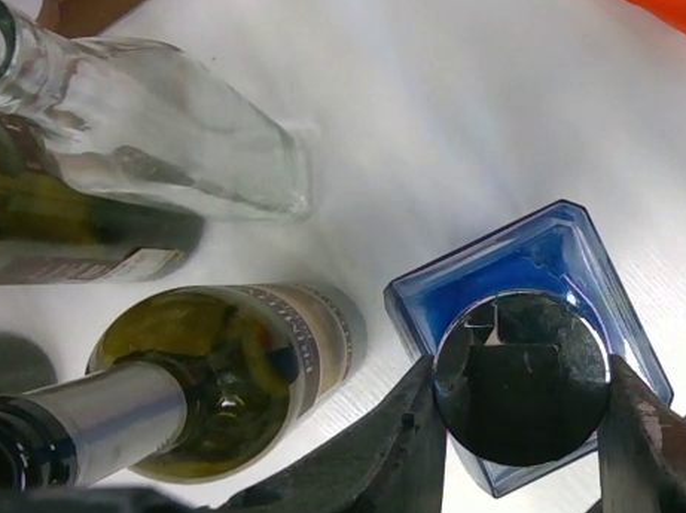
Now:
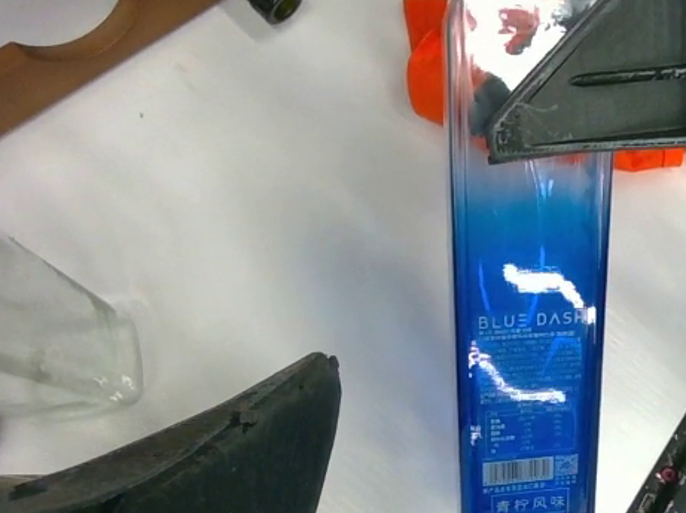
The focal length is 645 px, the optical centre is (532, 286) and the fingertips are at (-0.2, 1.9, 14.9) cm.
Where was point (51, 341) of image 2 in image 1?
[248, 169]
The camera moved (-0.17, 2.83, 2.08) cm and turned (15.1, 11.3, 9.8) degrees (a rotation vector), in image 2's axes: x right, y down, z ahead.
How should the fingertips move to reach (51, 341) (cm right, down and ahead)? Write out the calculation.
Same point in image 1: (248, 169)
Lens distortion: small
Without the rotation = (248, 169) rotated by (-15.1, -11.3, -9.8) degrees = (78, 404)
Parallax in y = 404 - 341 = 63 px
Pixels from centre = 404 - 286 = 118 px
Depth = (focal length · move down - pixels from centre · move ahead) / parallax = (645 · 2.83 - 118 · 2.08) / 63 = (1825.35 - 245.44) / 63 = 1579.91 / 63 = 25.1 cm
Right of the camera ≈ -19.0 cm
Down from the camera ≈ 2.2 cm
From the fingertips = (right, down, depth) - fingertips = (-19.0, 2.2, 25.1) - (-0.2, 1.9, 14.9) = (-18.8, 0.3, 10.2) cm
Between the fingers? no
